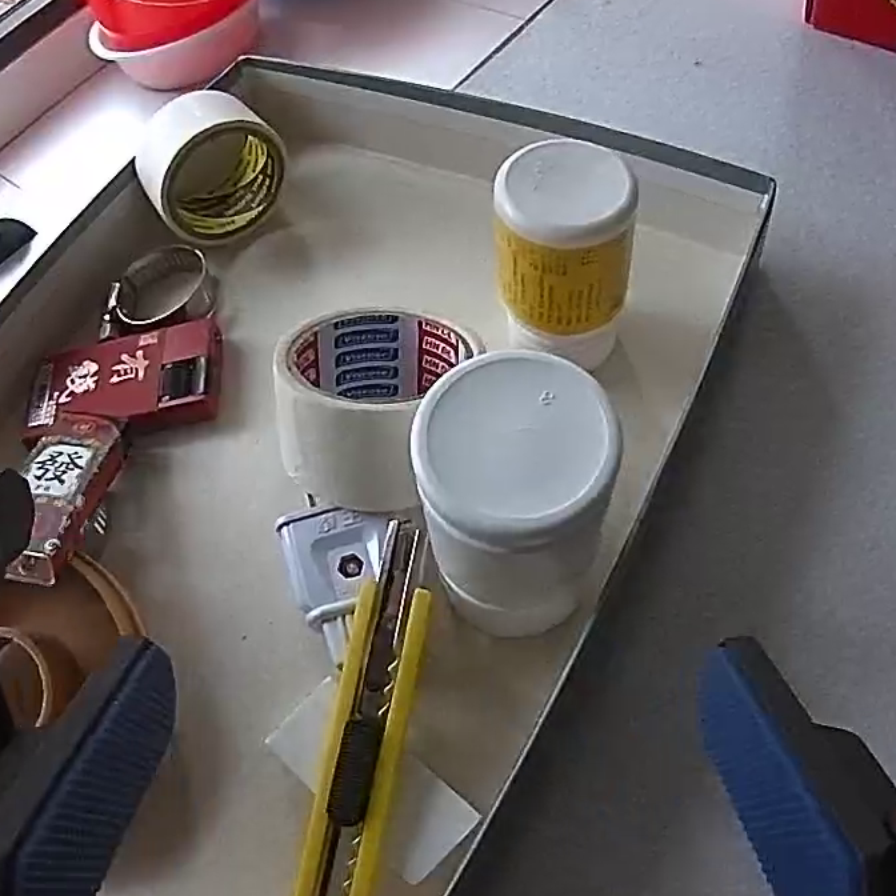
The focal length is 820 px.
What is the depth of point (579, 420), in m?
0.149
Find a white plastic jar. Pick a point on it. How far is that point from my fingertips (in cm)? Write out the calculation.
Where the fingertips would meet: at (443, 655), depth ≈ 12.9 cm
White plastic jar: at (519, 434), depth ≈ 14.9 cm
Forward = object depth - fingertip depth = 14.9 - 12.9 = 2.0 cm
Right of the fingertips ≈ 1.4 cm
Down from the fingertips ≈ -3.6 cm
Distance = sqrt(forward^2 + right^2 + down^2) = sqrt(2.0^2 + 1.4^2 + (-3.6)^2) = 4.3 cm
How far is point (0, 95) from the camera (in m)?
1.248
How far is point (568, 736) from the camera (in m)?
0.188
